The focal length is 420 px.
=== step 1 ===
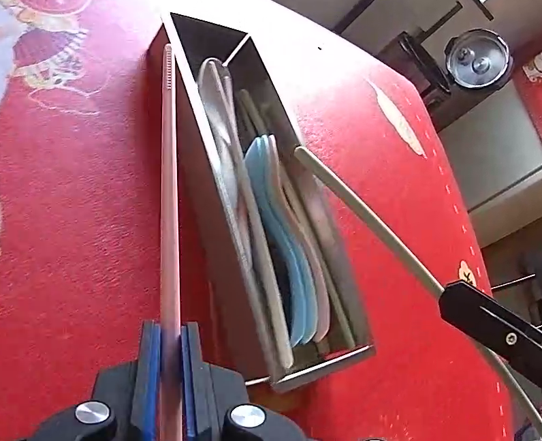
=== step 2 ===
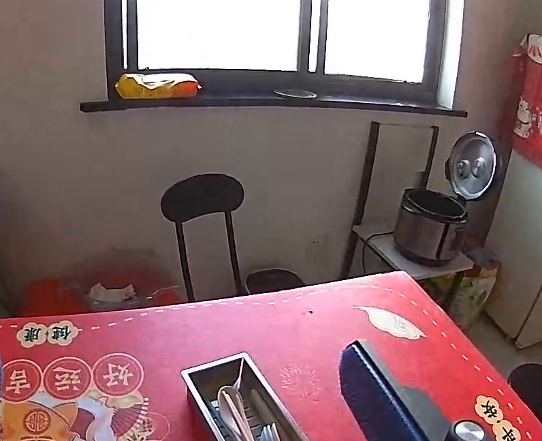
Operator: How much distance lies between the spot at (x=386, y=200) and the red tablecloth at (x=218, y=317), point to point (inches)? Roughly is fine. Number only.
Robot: 49
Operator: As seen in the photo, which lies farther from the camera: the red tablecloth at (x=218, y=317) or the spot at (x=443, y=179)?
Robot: spot at (x=443, y=179)
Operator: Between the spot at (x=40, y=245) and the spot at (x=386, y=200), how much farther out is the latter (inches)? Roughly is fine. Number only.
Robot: 21
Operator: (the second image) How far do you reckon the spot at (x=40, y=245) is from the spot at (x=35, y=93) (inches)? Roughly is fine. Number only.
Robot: 20
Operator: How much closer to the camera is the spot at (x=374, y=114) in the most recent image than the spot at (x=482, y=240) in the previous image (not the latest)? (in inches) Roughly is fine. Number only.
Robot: 18
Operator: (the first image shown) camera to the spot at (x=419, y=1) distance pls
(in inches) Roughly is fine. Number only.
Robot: 54
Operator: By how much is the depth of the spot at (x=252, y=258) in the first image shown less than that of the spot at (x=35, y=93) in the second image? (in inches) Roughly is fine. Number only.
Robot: 30
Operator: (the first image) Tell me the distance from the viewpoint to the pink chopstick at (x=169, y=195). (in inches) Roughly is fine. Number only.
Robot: 6
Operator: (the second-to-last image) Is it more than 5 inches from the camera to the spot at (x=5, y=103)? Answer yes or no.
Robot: yes
